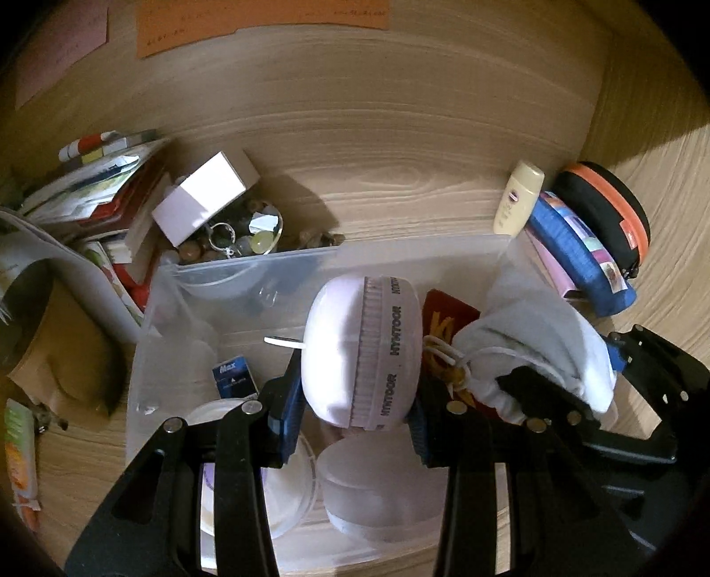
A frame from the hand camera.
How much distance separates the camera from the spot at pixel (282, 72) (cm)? 16.1 centimetres
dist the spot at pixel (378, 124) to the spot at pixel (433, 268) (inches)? 5.5 inches
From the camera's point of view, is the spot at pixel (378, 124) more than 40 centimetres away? No
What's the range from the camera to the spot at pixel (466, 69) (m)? 0.179 metres
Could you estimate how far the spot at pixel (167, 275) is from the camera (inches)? 5.5 inches
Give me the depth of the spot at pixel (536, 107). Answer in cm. 21.2 centimetres
